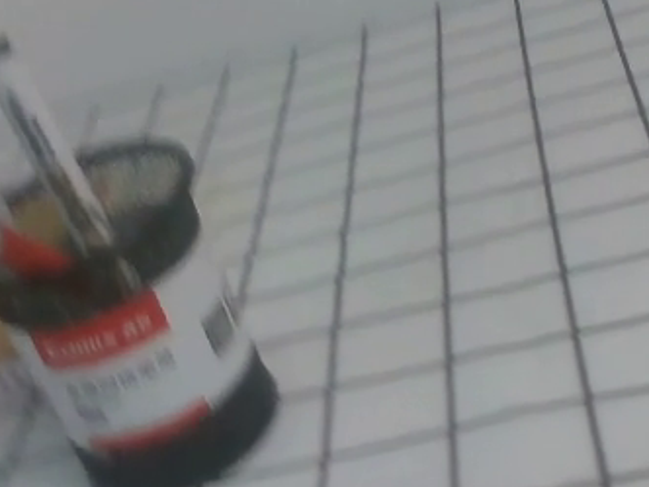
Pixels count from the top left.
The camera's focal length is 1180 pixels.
**Q: distance between the point at <43, 147> and the spot at <575, 304> in m?**
0.207 meters

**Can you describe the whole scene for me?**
A dark round container with a white and red label stands at the left, with a pen-like item and something red sticking out of it. It sits on a pale surface crossed by a grid of dark lines. The rest of the surface is empty.

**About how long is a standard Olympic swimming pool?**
50 metres

**Is the spot at <126, 59> or the pen holder at <145, 353> the nearer one?**
The pen holder at <145, 353>

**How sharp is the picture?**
Blurry and hazy

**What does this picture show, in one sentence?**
It shows a labelled, cup-like container holding pen-like items on a pale surface with dark grid lines.

